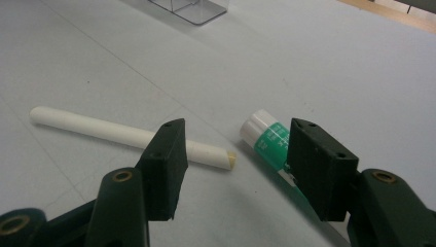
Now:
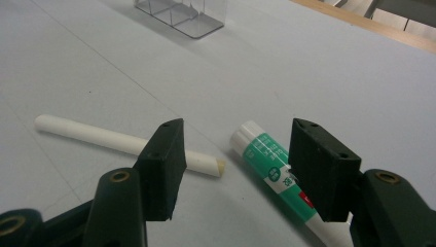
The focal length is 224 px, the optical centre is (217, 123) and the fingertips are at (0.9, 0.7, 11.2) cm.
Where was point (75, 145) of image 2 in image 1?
[75, 139]
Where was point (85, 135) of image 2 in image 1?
[85, 127]
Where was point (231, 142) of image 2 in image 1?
[242, 133]
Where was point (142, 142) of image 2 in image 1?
[146, 134]
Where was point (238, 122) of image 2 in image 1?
[247, 112]
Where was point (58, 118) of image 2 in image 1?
[55, 110]
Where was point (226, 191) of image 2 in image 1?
[238, 185]
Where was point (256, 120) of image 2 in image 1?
[267, 109]
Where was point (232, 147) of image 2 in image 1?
[243, 138]
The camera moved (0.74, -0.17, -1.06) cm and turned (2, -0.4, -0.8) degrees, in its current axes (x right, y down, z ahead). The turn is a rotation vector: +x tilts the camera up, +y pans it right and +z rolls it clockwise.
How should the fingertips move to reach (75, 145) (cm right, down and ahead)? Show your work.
Match in image 1: (75, 139)
Lens distortion: small
With the camera's turn undone = (75, 139) rotated by (-2, 0.4, 0.8) degrees = (77, 145)
Disparity in x = 77 - 75 = 2 px, too small to triangulate
Depth ~ 16.8 cm
Right of the camera = (x - centre x) * depth / focal length = (75 - 217) * 16.8 / 224 = -10.7 cm
Down from the camera = (y - centre y) * depth / focal length = (145 - 123) * 16.8 / 224 = 1.7 cm
Offset = (right, down, depth) - fingertips = (-10.7, 1.7, 16.8) - (0.9, 0.7, 11.2) = (-11.6, 1.0, 5.6) cm
Between the fingers? no
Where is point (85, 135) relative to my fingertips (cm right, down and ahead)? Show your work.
Match in image 1: (85, 127)
Lens distortion: small
With the camera's turn undone = (85, 127) rotated by (-2, 0.4, 0.8) degrees = (87, 133)
Disparity in x = 87 - 85 = 2 px, too small to triangulate
Depth ~ 16.3 cm
Right of the camera = (x - centre x) * depth / focal length = (85 - 217) * 16.3 / 224 = -9.6 cm
Down from the camera = (y - centre y) * depth / focal length = (135 - 123) * 16.3 / 224 = 0.9 cm
Offset = (right, down, depth) - fingertips = (-9.6, 0.9, 16.3) - (0.9, 0.7, 11.2) = (-10.5, 0.2, 5.1) cm
Between the fingers? no
